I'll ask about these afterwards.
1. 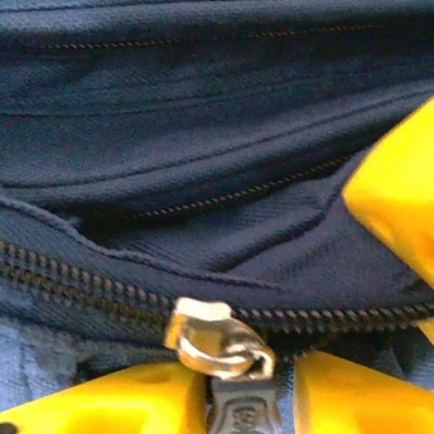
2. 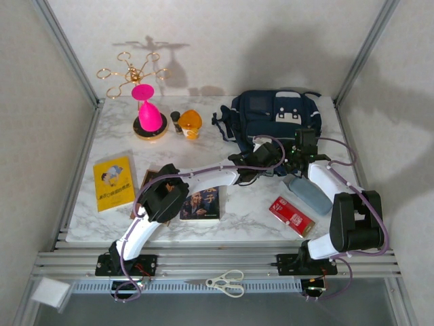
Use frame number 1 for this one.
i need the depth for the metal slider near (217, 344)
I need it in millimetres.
roughly 71 mm
